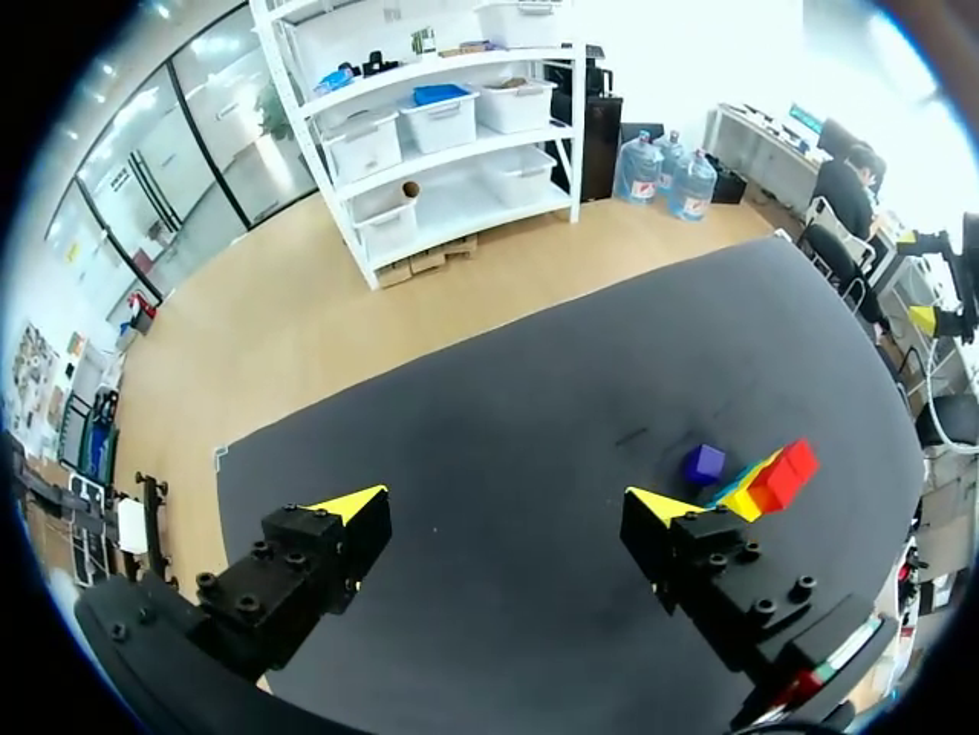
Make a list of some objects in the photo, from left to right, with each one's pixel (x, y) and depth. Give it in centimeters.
1. white plastic bin: [366, 144], 86.9 cm
2. white plastic bin: [386, 222], 119.2 cm
3. cardboard box: [396, 273], 141.8 cm
4. cardboard box: [432, 258], 143.1 cm
5. white plastic bin: [433, 127], 92.3 cm
6. cardboard box: [465, 247], 145.2 cm
7. white plastic bin: [520, 176], 125.3 cm
8. white plastic bin: [526, 106], 96.5 cm
9. large water bottle: [638, 163], 136.9 cm
10. yellow block: [664, 509], 8.5 cm
11. large water bottle: [670, 147], 135.0 cm
12. large water bottle: [695, 181], 130.2 cm
13. purple cube: [705, 463], 26.0 cm
14. yellow block: [741, 503], 18.6 cm

